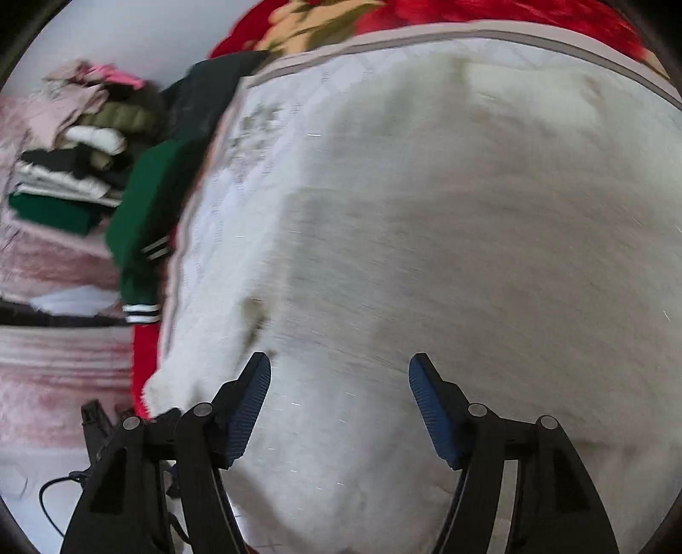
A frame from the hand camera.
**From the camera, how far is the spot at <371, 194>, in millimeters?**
146mm.

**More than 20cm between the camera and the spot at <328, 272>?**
No.

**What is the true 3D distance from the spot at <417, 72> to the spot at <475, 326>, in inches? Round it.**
7in.

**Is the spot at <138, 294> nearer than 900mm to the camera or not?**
Yes.

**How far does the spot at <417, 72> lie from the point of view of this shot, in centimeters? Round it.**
14cm.

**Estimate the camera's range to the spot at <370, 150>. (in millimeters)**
150mm.

